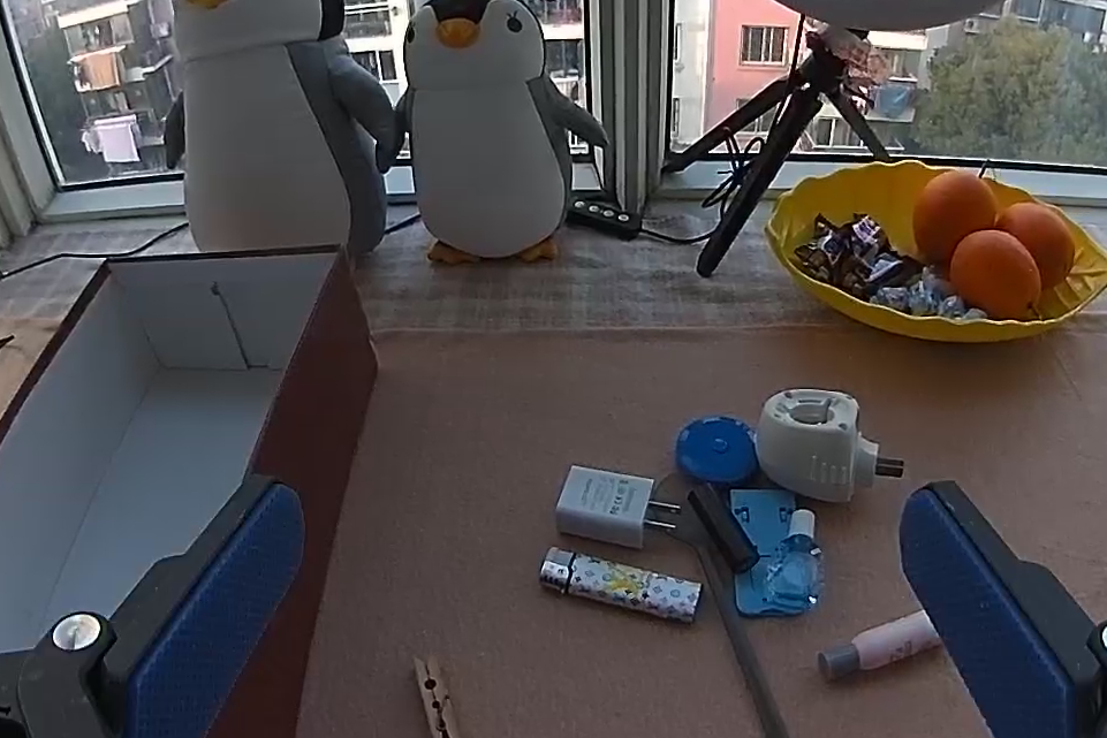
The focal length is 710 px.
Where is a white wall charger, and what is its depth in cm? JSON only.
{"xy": [605, 504], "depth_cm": 35.9}
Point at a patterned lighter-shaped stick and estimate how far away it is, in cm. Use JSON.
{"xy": [620, 585], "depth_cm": 33.2}
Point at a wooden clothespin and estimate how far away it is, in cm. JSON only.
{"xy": [439, 713], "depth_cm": 28.2}
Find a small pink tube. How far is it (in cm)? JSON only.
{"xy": [879, 645], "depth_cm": 28.7}
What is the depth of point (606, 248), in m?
0.586
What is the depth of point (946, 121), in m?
0.649
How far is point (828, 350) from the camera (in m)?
0.478
